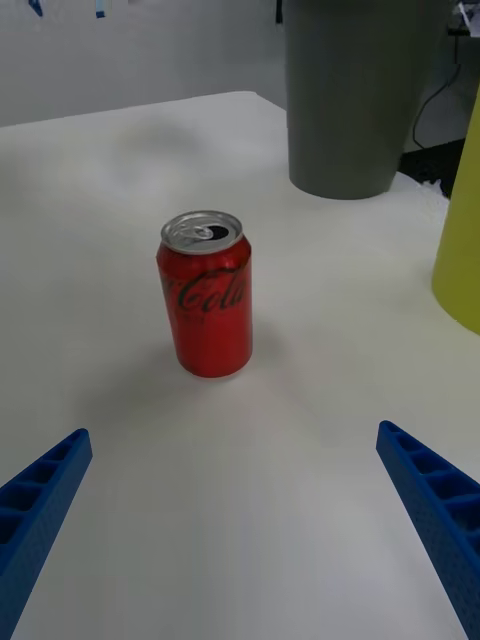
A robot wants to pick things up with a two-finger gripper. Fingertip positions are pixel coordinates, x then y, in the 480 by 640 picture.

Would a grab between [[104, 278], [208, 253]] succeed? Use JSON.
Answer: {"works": false, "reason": "finger_hits_object"}

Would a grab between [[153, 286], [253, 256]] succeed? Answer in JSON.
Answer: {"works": true}

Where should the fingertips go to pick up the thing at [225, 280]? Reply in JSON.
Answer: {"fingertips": [[144, 274], [266, 265]]}

